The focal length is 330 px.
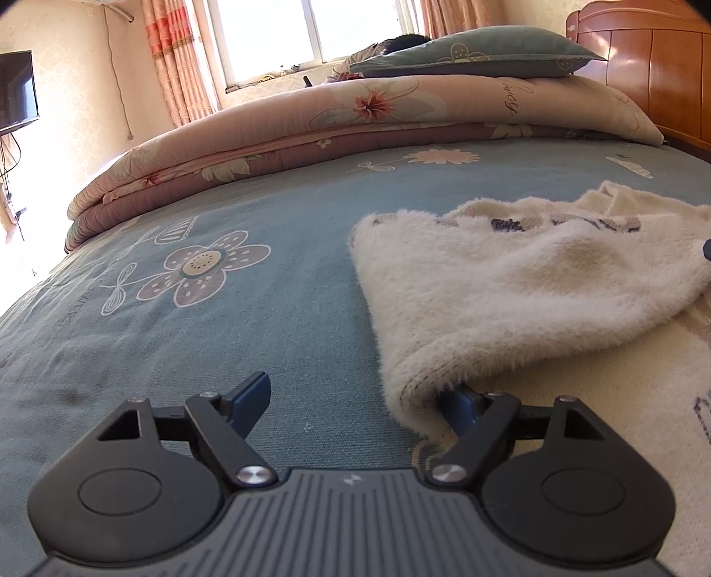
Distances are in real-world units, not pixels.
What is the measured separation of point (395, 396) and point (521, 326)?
59mm

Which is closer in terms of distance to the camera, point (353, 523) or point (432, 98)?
point (353, 523)

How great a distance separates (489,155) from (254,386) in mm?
616

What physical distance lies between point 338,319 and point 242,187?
0.57 meters

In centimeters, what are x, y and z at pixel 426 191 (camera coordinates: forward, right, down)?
(41.4, 9.9, -14.4)

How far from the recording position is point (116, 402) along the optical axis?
0.644 ft

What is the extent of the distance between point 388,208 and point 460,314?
27.2cm

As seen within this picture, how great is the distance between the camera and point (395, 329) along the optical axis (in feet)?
0.47

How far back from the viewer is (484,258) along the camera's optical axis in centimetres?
18.1

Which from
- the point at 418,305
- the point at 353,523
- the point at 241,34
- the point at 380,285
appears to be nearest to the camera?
the point at 353,523

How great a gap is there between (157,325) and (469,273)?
0.27 m

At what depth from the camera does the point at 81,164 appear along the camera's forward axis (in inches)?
51.19

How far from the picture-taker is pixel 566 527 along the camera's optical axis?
39 millimetres

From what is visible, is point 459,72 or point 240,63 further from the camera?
point 240,63

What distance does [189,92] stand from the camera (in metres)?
1.78

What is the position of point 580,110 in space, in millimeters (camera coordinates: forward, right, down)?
(596, 591, -488)

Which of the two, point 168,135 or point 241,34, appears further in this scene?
point 241,34

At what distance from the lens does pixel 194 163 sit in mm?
738

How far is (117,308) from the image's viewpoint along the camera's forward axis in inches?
12.57

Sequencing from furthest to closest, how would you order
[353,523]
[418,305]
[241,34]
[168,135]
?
1. [241,34]
2. [168,135]
3. [418,305]
4. [353,523]

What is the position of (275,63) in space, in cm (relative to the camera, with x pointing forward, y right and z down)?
(189.2, -54.9, -169.9)

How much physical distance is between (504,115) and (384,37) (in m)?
1.89

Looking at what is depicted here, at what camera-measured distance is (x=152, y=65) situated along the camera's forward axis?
1645mm
